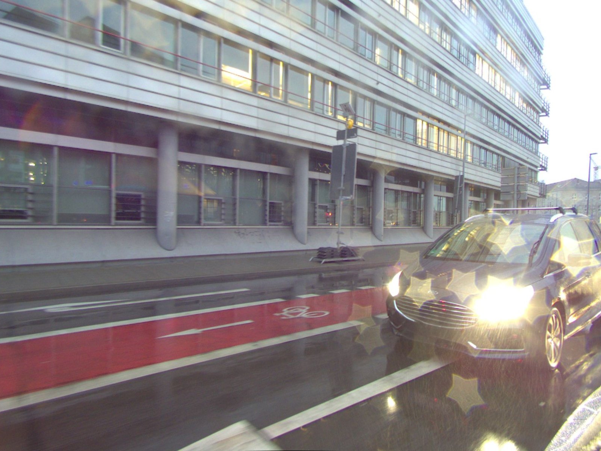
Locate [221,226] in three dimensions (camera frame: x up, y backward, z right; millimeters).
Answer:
(-42, -13766, -2932)

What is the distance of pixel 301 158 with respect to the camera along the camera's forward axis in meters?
15.8

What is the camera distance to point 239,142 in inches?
570

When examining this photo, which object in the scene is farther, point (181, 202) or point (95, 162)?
point (181, 202)

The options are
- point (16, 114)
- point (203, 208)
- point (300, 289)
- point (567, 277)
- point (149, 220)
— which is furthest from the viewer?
point (300, 289)

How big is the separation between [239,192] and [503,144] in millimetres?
27117

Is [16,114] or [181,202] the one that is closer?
[16,114]

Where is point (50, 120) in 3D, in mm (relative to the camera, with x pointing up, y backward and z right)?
(2819, -10283, -7008)

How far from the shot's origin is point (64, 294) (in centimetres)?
755

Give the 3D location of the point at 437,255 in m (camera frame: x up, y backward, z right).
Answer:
(-0.40, -5.14, 1.87)

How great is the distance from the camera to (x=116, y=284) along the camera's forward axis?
27.2 feet

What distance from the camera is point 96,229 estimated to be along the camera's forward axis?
1092 centimetres

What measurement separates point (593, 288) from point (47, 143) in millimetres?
12257

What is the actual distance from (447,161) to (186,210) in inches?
713

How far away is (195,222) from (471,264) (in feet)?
34.7

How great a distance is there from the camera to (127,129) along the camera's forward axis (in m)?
11.7

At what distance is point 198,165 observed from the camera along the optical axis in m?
13.5

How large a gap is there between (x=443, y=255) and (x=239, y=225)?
1010cm

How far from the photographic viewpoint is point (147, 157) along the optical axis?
39.6ft

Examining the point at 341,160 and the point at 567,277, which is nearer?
the point at 567,277

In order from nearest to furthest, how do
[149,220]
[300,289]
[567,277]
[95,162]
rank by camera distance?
[567,277] < [95,162] < [149,220] < [300,289]

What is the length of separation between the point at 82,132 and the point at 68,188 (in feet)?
5.38

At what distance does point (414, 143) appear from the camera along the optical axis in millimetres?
21251
